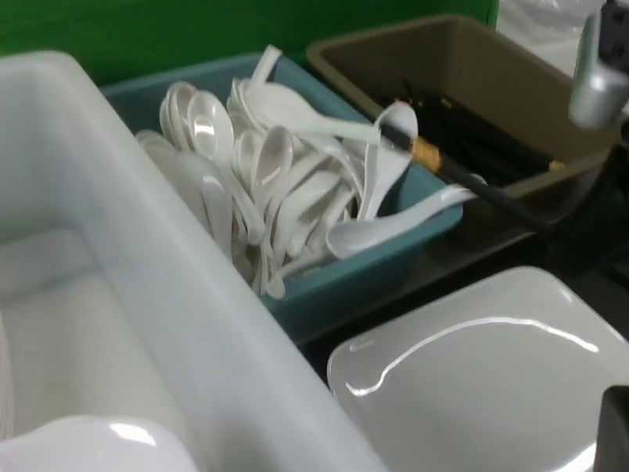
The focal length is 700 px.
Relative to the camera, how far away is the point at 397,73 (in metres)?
0.815

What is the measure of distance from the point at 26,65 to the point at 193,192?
0.170 meters

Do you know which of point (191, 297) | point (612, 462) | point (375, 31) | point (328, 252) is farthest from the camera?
point (375, 31)

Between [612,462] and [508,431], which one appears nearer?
[612,462]

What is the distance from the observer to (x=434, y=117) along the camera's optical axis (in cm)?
78.6

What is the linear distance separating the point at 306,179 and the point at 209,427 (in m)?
0.213

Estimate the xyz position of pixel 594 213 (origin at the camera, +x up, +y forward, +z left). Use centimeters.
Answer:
(1.3, 38.2, -15.6)

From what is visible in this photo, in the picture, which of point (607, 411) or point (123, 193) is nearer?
point (607, 411)

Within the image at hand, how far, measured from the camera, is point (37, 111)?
0.585 meters

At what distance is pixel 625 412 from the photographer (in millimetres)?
101

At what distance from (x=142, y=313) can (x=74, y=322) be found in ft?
0.224

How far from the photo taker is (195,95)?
613 mm

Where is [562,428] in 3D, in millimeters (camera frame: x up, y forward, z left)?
(-139, 494, -179)

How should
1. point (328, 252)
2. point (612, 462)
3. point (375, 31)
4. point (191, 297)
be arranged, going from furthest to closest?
point (375, 31)
point (328, 252)
point (191, 297)
point (612, 462)

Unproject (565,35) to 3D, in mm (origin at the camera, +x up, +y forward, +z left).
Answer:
(306, 1058, -381)

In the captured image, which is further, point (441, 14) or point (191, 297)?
point (441, 14)

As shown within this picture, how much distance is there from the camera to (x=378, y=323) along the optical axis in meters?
0.566

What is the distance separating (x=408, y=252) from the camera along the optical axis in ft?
1.804

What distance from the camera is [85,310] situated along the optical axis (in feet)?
1.878

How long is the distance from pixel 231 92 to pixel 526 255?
32.4 centimetres

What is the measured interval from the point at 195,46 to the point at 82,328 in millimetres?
294

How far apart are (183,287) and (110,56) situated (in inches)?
12.10

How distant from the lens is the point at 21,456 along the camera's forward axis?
336mm
